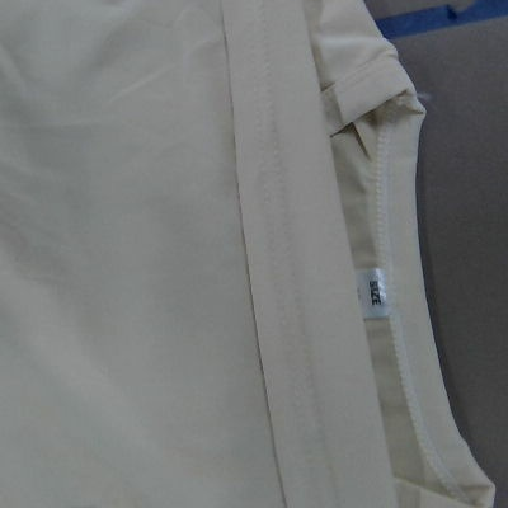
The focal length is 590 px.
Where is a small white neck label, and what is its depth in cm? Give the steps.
Position in the image: (371, 288)
Opposite edges: (368, 270), (377, 317)
Apparent size = sqrt((377 - 368)**2 + (317 - 270)**2) = 48 px
Actual size ~ 2.0 cm
Depth = focal length * actual size / apparent size = 590 * 2.0 / 48 = 24.6 cm
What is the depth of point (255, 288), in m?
0.25
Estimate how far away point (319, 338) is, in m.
0.24
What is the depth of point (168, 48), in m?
0.27
